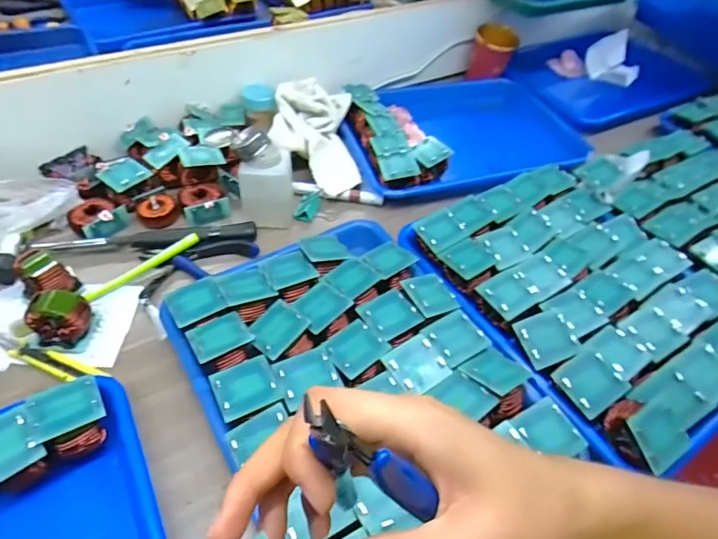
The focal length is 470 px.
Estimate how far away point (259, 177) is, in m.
0.509
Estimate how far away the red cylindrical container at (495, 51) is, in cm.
81.1
